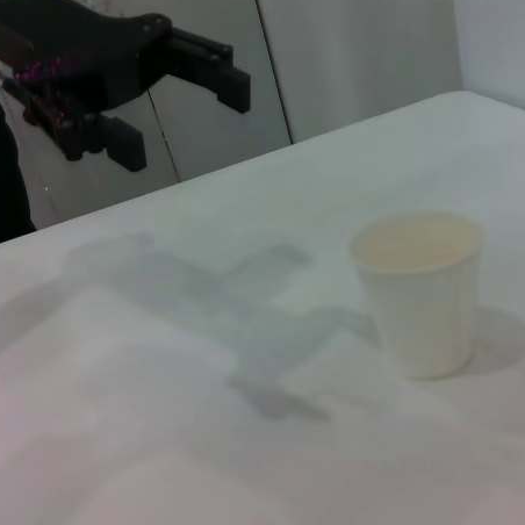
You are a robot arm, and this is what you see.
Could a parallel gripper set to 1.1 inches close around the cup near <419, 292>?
No.
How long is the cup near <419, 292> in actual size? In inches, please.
3.8
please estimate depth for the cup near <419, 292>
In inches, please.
14.4
